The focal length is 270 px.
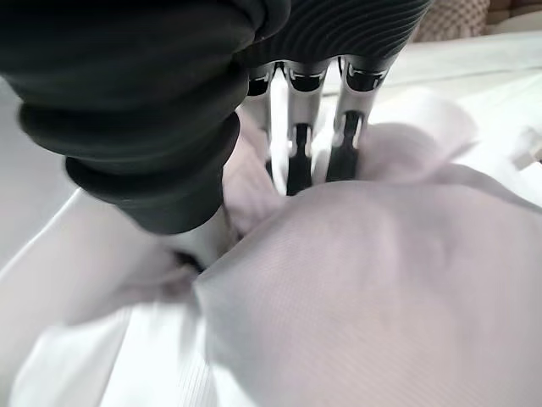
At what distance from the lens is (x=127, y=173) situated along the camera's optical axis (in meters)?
0.061

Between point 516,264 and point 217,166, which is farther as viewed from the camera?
point 516,264

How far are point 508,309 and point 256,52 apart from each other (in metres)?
0.125

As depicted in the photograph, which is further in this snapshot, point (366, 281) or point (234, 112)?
point (366, 281)

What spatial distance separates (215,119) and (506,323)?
0.119m

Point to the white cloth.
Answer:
(381, 281)

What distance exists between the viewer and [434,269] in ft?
0.336

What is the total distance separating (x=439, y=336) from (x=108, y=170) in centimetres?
11.2

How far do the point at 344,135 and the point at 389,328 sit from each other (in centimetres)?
9.0

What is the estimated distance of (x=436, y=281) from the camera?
101 millimetres

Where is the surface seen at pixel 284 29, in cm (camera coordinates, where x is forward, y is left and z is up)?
(7.0, -0.6, 4.9)

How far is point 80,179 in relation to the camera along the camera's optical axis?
0.207 feet

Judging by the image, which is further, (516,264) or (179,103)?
(516,264)

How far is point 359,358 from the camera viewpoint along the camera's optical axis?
3.27 inches

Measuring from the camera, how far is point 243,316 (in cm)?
8.7

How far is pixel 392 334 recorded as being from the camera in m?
0.089

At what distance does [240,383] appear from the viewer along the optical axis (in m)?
0.082

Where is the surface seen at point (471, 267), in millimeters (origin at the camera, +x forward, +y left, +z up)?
(105, -83, -20)
